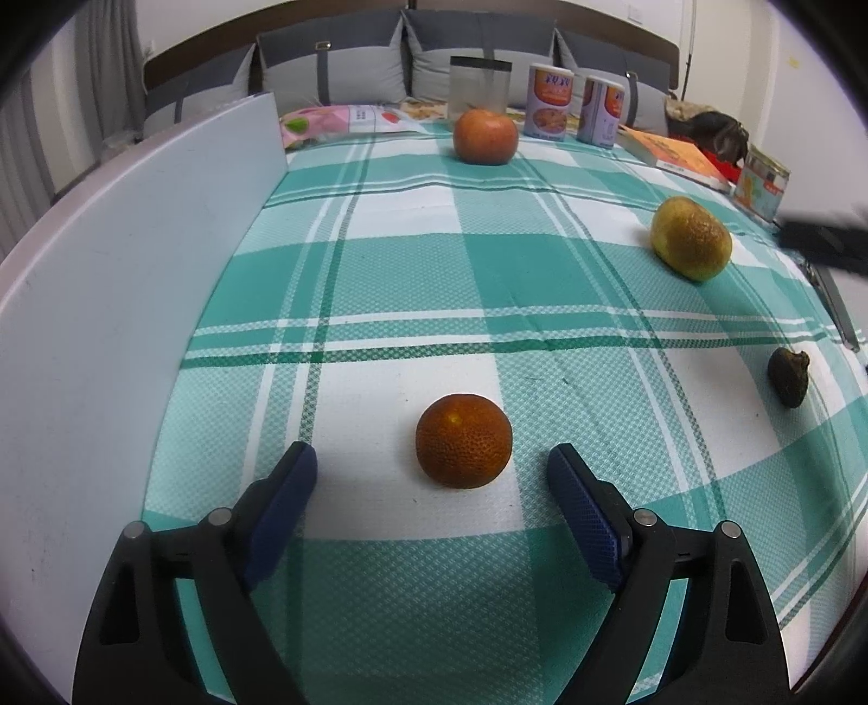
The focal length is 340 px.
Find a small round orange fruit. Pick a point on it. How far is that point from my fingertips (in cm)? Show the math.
Where the fingertips would meet: at (429, 446), depth ≈ 13.1 cm
Small round orange fruit: at (462, 434), depth ≈ 9.6 cm
Forward = object depth - fingertip depth = 9.6 - 13.1 = -3.5 cm
Right of the fingertips ≈ 1.0 cm
Down from the fingertips ≈ -1.3 cm
Distance = √(forward² + right² + down²) = √((-3.5)² + 1.0² + (-1.3)²) = 3.9 cm
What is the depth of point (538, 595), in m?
0.085
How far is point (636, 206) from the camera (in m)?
0.259
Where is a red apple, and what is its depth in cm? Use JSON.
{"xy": [483, 138], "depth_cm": 27.0}
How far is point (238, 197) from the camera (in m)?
0.204
